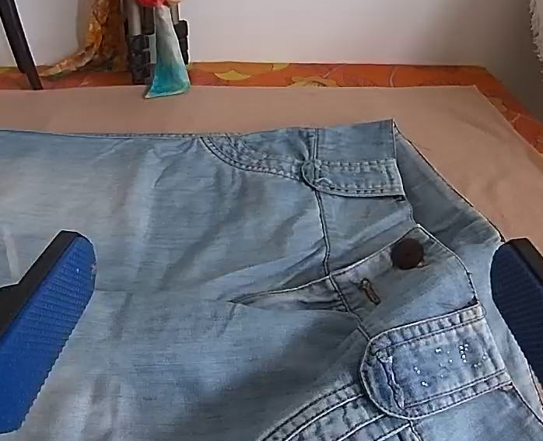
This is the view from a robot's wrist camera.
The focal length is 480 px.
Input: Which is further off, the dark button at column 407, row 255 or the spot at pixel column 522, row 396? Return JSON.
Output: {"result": "dark button at column 407, row 255"}
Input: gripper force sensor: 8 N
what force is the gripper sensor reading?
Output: the gripper force sensor reads 8 N.
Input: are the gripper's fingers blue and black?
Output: yes, they are
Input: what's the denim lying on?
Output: a plain tan or beige cloth
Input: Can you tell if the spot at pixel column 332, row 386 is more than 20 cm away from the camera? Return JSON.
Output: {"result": true}
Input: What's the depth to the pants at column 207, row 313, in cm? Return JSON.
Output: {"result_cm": 28.7}
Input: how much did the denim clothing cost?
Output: can't tell from the photo
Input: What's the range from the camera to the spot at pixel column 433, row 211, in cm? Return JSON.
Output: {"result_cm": 37.5}
